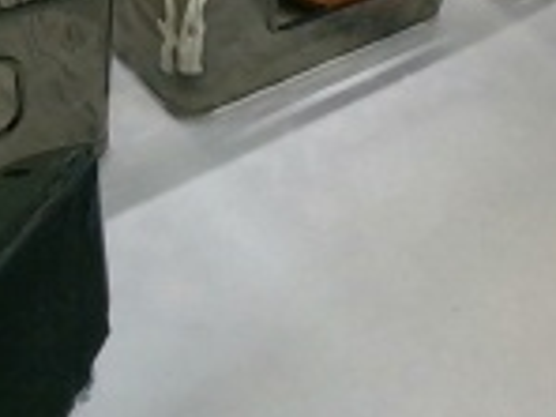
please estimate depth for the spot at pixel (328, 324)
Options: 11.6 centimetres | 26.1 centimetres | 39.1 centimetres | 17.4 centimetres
26.1 centimetres
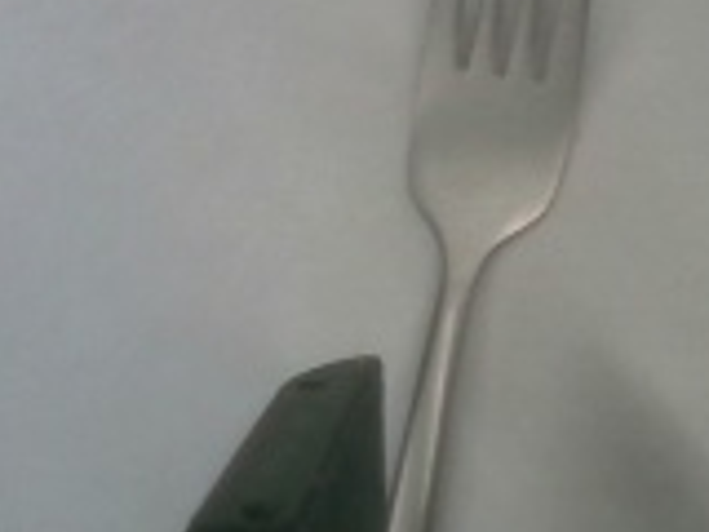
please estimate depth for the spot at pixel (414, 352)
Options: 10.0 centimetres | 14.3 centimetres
14.3 centimetres
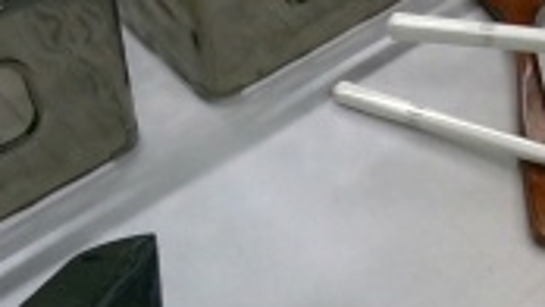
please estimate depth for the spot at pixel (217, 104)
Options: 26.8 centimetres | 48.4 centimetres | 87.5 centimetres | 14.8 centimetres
26.8 centimetres
